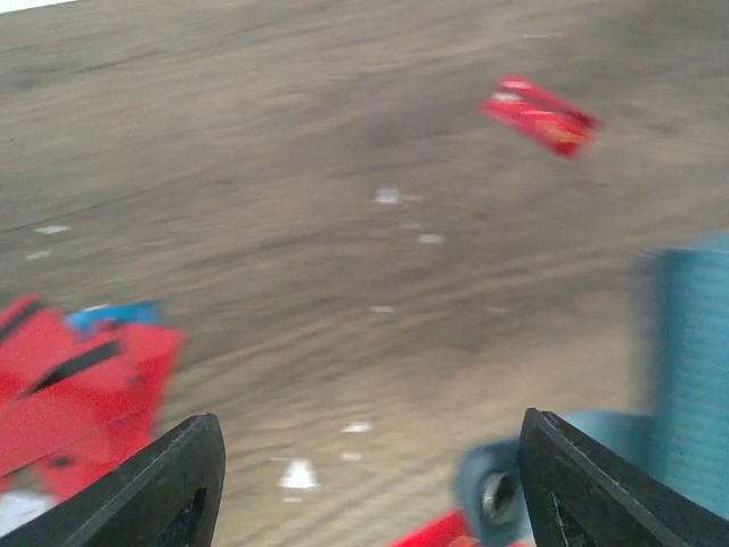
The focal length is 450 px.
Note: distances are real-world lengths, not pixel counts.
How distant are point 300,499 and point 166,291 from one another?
15.4cm

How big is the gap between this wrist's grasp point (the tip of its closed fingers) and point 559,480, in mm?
37

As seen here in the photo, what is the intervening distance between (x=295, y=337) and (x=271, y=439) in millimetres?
61

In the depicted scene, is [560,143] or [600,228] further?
[560,143]

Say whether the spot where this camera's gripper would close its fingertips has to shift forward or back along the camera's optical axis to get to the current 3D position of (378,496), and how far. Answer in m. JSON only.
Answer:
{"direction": "forward", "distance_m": 0.152}

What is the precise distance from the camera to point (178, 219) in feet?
1.02

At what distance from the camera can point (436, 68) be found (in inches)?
15.09

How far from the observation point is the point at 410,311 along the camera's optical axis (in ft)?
0.96

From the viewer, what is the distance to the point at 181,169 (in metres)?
0.33

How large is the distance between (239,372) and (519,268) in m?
0.20

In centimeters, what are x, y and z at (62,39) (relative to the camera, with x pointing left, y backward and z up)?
(26.3, -37.7, 20.3)

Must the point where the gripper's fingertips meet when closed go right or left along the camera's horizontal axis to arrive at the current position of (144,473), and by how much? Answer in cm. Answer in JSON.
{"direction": "left", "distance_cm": 3.5}

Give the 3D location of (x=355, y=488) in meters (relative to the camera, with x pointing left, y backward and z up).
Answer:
(0.007, -0.248, -0.118)

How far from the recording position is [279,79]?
1.214 feet

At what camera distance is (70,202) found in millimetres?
313

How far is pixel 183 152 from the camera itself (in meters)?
0.34

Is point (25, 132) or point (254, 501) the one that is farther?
point (25, 132)

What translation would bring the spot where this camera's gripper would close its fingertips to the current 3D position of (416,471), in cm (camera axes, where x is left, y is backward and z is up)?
(-2.6, -15.8, -7.6)

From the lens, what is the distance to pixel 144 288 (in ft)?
0.95

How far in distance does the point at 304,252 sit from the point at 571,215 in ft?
0.65

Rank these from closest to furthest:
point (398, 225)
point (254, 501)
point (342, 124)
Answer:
point (254, 501)
point (398, 225)
point (342, 124)

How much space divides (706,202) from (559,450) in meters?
0.36

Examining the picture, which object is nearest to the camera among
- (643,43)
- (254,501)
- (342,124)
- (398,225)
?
(254,501)

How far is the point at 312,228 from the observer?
314mm

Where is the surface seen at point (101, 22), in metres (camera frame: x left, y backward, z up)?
(0.235, -0.388, 0.224)

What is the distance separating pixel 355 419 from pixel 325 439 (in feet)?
0.07

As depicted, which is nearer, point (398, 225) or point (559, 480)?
point (559, 480)
